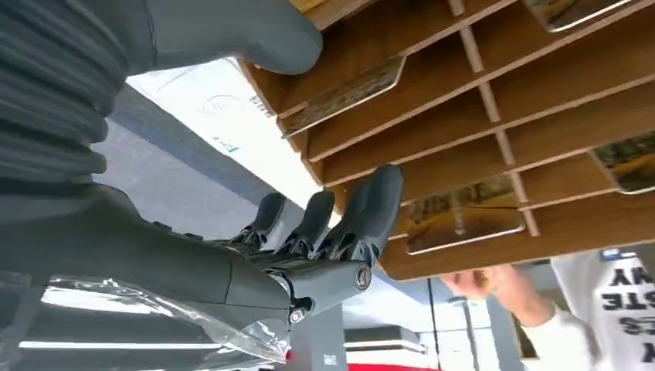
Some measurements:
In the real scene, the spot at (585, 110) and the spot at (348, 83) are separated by 113 mm, point to point.
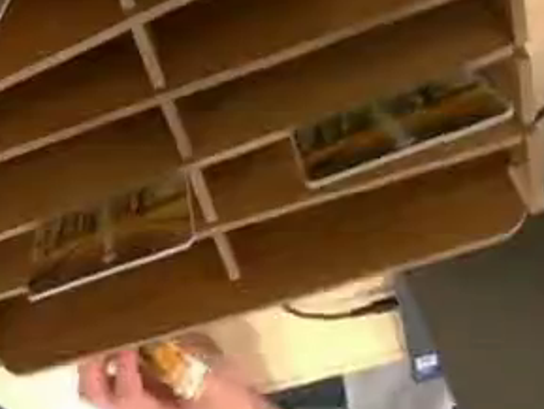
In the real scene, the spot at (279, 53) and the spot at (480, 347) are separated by 244 mm, point to point.
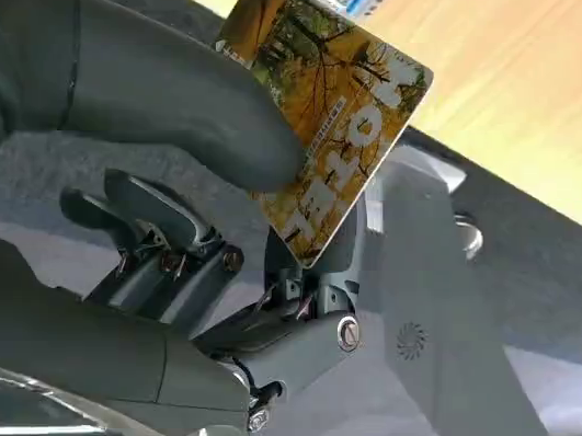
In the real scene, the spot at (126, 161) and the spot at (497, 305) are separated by 1706 mm, point to point.
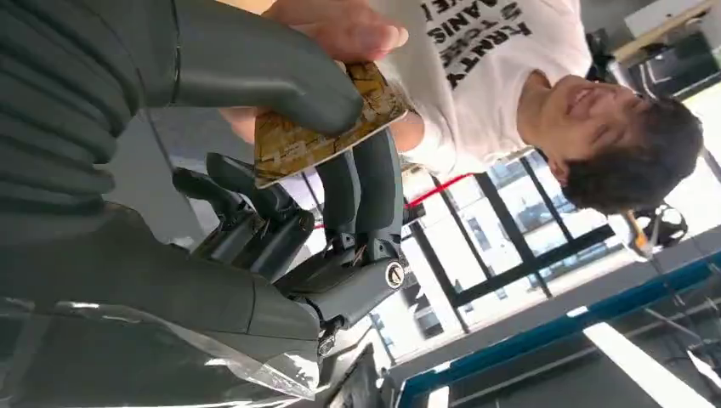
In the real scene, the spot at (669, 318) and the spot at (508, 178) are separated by 1988 mm, point to point.
